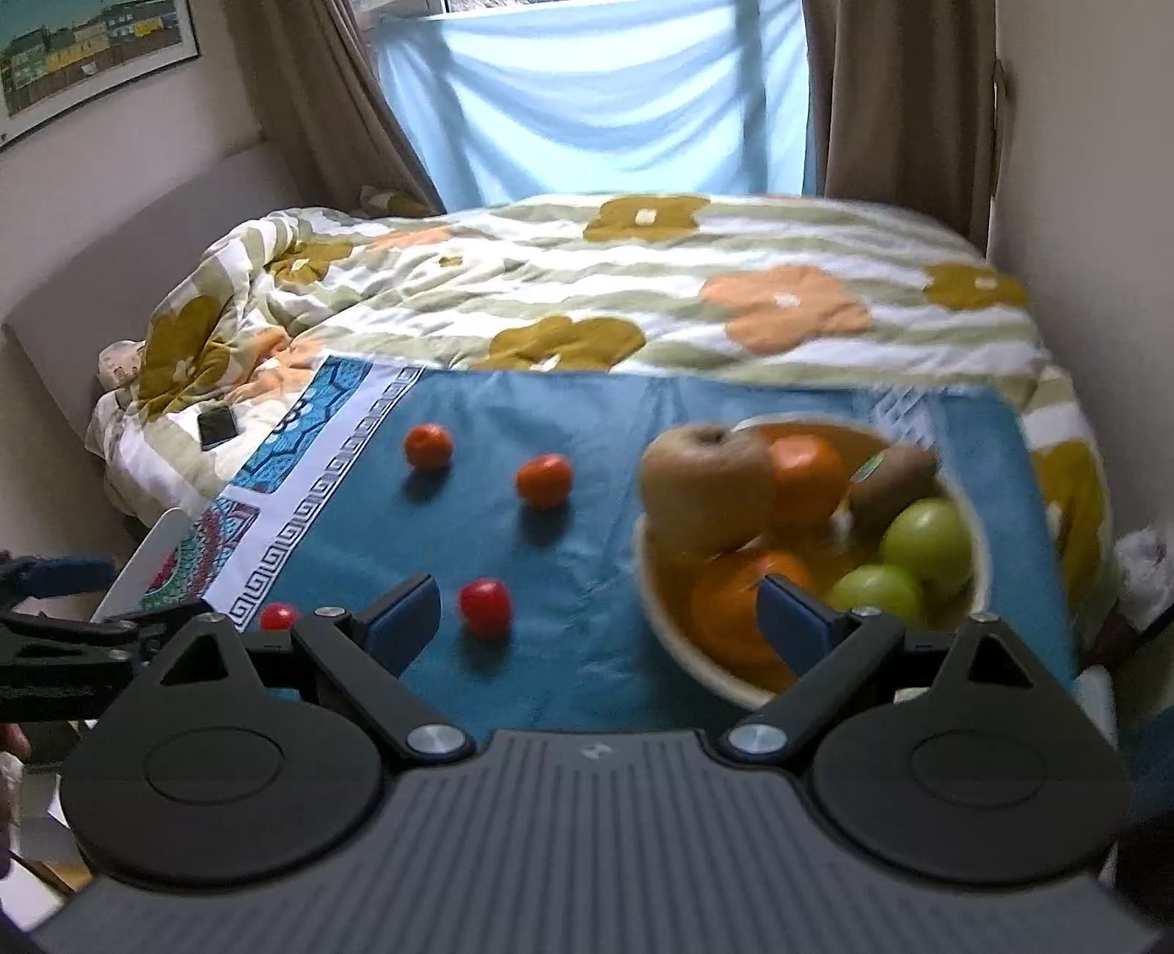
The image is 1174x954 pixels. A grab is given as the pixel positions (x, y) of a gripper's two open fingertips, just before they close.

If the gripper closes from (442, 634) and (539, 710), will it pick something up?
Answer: No

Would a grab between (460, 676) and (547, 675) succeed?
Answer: No

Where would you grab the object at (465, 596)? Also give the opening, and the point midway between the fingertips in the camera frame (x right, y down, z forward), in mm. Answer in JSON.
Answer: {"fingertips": [[452, 636], [527, 592]], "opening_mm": 51, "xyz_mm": [-60, 92, 301]}

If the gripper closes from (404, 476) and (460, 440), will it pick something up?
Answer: Yes

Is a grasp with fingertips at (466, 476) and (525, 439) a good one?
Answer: No

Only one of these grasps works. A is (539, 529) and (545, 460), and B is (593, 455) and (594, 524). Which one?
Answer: A

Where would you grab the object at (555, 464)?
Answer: [[495, 500], [602, 482]]

